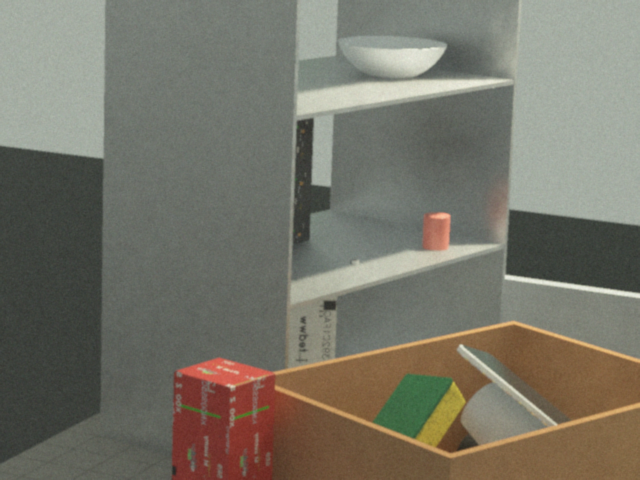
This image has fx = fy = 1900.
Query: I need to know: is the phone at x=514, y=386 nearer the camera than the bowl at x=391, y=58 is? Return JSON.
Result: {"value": true}
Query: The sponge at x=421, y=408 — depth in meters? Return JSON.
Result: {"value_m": 1.85}
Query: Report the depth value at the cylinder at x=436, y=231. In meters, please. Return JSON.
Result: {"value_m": 2.36}
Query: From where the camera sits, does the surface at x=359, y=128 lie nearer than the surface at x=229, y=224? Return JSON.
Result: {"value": false}
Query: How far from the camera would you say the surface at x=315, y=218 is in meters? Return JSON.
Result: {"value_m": 2.52}
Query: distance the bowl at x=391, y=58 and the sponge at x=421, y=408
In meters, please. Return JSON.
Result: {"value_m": 0.59}
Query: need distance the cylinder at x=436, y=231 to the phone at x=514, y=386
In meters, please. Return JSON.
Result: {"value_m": 0.41}
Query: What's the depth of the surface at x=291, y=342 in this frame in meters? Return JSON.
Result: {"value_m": 2.31}
